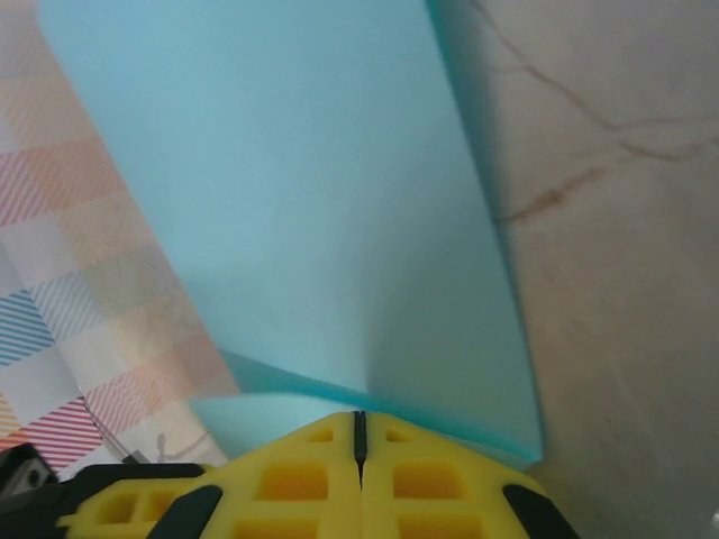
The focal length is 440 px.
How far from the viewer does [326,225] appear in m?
0.081

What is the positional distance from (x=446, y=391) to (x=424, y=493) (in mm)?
17

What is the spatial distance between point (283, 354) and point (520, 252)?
74 millimetres

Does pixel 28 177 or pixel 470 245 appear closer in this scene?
pixel 470 245

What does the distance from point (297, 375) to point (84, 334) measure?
0.327m

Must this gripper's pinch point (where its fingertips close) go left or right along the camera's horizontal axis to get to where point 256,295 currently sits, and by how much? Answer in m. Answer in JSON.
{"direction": "left", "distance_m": 0.026}

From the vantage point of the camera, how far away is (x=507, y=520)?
0.054 metres

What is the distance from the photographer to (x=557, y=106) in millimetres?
49

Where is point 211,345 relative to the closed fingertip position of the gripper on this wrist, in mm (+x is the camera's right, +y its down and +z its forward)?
(-52, -9, 64)

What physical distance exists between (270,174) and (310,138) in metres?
0.016

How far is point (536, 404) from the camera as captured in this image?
0.067 meters

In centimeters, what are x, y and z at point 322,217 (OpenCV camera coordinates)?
(-0.6, -1.0, 8.1)

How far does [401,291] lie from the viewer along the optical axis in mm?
74

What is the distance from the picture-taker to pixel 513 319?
63 millimetres

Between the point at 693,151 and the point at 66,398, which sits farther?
the point at 66,398

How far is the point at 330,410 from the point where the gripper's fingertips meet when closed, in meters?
0.016

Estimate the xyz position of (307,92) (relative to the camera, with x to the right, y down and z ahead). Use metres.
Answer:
(-0.007, -0.028, 0.070)

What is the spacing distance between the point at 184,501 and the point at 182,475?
96 millimetres

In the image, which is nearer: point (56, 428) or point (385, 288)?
point (385, 288)

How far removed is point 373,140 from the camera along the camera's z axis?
6.5cm

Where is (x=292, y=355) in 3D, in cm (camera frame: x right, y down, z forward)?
(-1.6, 2.1, 11.2)

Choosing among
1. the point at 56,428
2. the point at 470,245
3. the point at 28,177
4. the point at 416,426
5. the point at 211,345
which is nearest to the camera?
the point at 470,245

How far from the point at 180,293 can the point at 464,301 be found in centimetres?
12.2

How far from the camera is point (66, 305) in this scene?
37.3 cm

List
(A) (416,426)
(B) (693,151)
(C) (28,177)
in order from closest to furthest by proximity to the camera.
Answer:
(B) (693,151), (A) (416,426), (C) (28,177)

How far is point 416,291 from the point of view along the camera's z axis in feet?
0.237

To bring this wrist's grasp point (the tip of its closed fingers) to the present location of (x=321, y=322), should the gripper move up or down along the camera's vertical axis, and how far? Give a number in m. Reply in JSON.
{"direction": "up", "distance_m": 0.024}
